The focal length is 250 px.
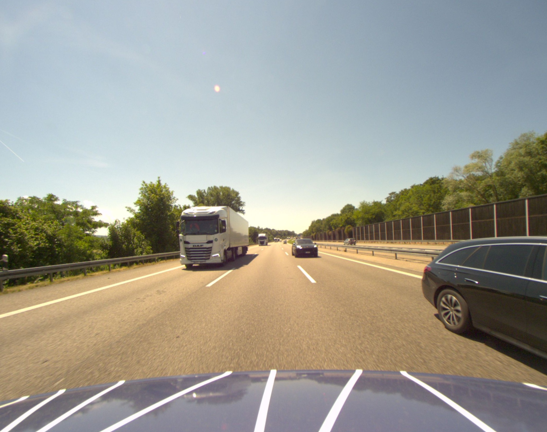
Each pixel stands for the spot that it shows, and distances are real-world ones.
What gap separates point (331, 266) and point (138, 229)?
917 inches

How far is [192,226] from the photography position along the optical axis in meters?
16.2

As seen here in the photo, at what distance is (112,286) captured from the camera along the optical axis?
32.5 ft

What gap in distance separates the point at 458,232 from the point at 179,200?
40565 mm

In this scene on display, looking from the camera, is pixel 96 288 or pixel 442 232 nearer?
pixel 96 288

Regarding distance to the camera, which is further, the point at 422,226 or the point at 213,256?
the point at 422,226

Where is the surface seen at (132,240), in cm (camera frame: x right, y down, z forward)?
(-1294, 234, 2311)

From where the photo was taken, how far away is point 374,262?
15.8 m

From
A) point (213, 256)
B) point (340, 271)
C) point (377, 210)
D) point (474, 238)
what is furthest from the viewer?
point (377, 210)

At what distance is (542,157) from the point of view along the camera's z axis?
38.3m

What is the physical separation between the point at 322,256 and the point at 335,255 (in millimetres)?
1635

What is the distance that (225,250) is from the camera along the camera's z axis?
15.9 metres

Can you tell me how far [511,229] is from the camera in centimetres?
2995

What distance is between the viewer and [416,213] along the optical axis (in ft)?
198

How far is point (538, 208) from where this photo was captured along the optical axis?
27.0m

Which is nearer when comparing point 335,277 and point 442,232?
point 335,277

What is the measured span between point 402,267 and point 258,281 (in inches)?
234

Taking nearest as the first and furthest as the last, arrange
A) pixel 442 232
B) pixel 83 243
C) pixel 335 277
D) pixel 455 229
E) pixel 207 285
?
pixel 207 285 < pixel 335 277 < pixel 83 243 < pixel 455 229 < pixel 442 232

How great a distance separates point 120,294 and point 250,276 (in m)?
5.35

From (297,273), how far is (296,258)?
9567mm

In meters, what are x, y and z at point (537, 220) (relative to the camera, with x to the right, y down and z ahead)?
(28.22, 0.64, 27.06)

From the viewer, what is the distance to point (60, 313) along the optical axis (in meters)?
6.17

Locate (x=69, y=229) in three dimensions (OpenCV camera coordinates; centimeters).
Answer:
(-1289, 90, 1599)
